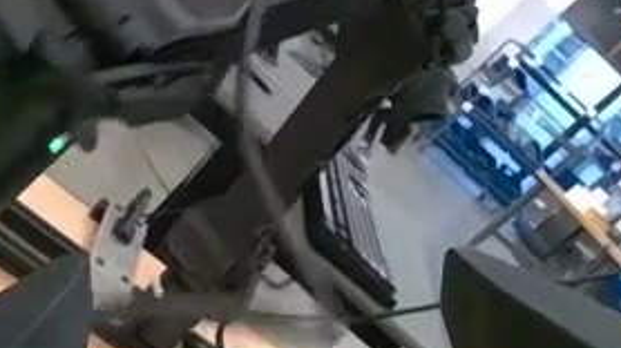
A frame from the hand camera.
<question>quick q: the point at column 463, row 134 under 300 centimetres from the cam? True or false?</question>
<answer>False</answer>
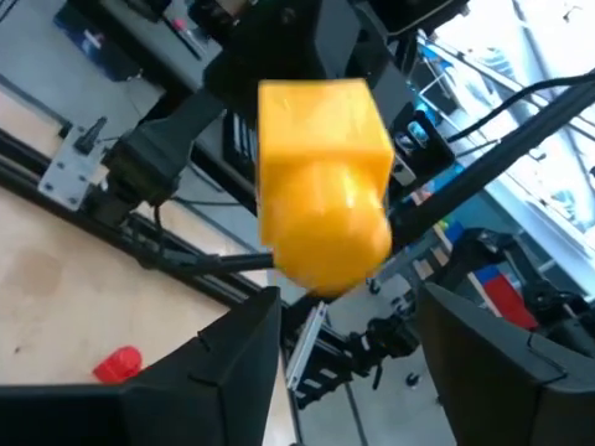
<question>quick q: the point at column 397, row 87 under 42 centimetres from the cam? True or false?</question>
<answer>True</answer>
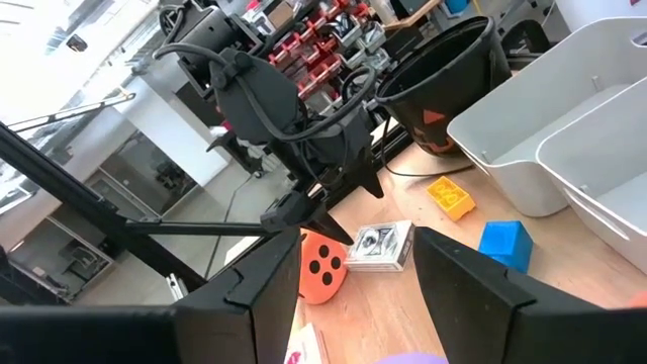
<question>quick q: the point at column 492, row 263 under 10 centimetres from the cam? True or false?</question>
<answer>True</answer>
